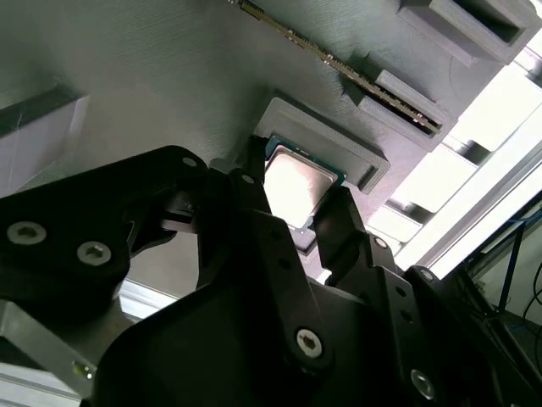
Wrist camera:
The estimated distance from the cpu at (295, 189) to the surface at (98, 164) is 9.4 cm.
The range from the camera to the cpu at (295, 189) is 14.8 cm.
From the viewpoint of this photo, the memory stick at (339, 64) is 11.1 cm away.
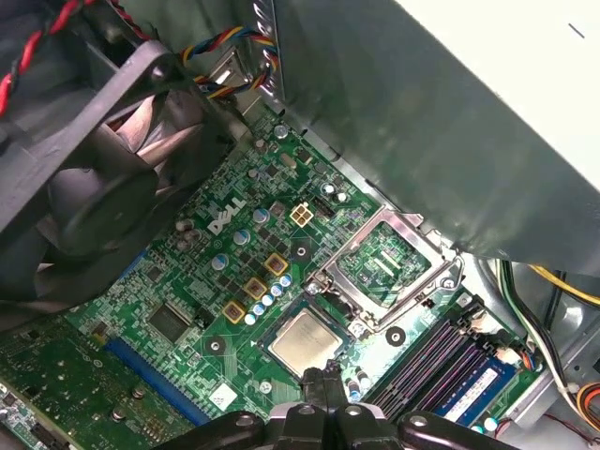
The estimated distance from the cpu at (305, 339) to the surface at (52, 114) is 16.9 cm.
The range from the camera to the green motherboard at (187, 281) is 21.7 cm.
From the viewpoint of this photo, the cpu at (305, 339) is 21.1 cm away.
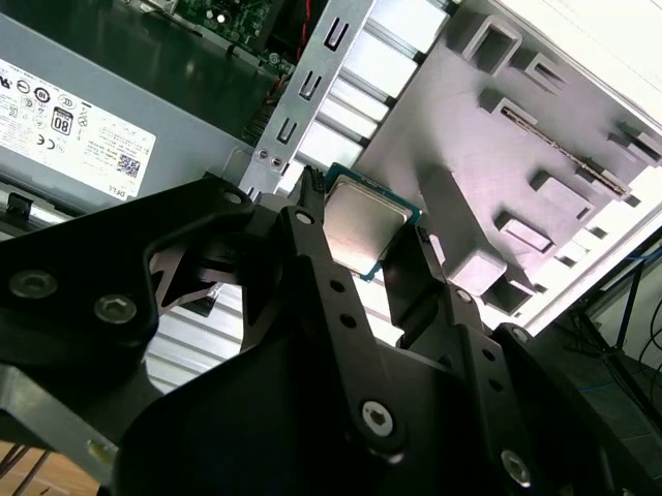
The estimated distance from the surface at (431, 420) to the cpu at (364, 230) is 8.6 cm.
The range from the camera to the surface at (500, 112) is 31.1 cm.
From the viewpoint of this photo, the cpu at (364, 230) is 15.3 cm away.
